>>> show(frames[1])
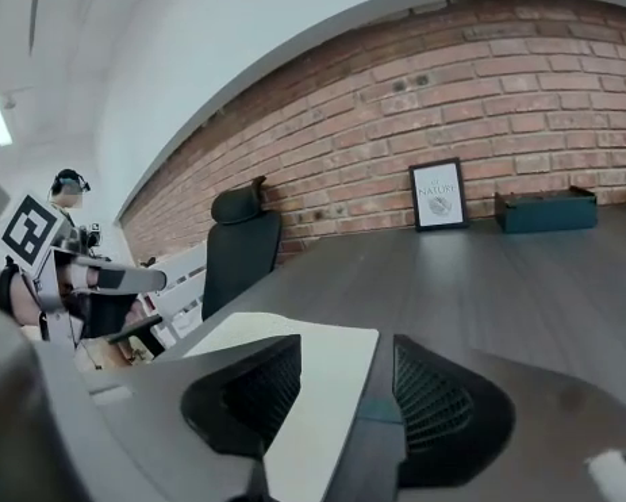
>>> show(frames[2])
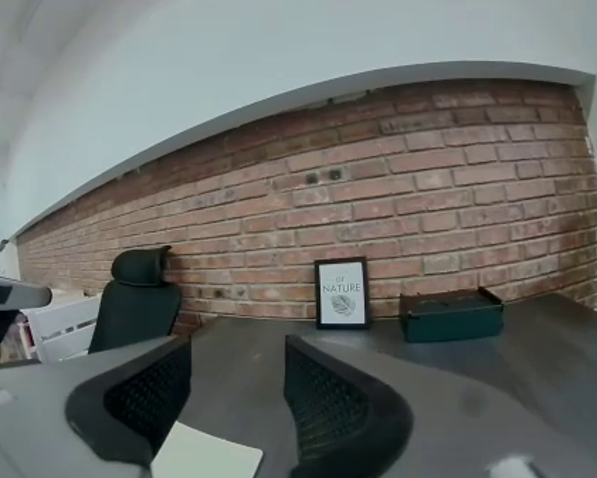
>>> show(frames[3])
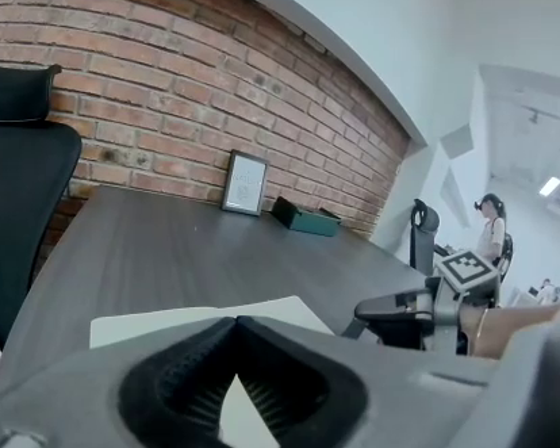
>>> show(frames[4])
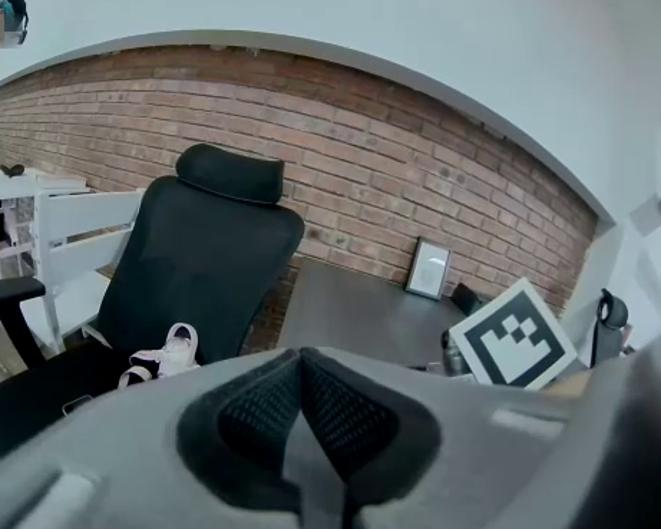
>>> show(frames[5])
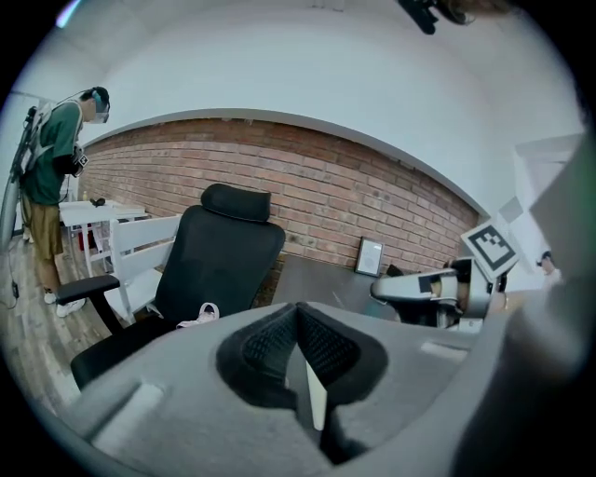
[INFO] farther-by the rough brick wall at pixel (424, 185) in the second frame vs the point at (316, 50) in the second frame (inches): 4.6
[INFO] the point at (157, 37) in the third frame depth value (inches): 14.4
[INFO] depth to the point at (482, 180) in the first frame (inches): 17.5
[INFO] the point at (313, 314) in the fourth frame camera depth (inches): 16.9
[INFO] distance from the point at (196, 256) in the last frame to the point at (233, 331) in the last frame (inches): 23.9
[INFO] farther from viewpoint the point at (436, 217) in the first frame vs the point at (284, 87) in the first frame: point at (284, 87) in the first frame
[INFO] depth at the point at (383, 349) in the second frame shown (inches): 19.1
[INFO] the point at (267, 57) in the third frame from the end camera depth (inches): 22.2
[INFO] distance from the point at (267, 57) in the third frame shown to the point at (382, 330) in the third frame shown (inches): 30.6
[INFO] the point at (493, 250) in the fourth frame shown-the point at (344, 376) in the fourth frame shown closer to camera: point at (344, 376) in the fourth frame shown
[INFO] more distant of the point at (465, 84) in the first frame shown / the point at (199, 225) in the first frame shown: point at (199, 225) in the first frame shown
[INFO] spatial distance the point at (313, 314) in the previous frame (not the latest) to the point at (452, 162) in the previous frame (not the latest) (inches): 28.4
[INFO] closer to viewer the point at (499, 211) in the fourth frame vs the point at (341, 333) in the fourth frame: point at (341, 333) in the fourth frame
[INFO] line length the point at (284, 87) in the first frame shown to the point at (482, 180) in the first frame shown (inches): 30.0
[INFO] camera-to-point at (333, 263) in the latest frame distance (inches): 30.5
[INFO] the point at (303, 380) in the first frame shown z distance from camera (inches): 8.5
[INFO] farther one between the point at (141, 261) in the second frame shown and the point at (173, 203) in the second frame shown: point at (173, 203) in the second frame shown
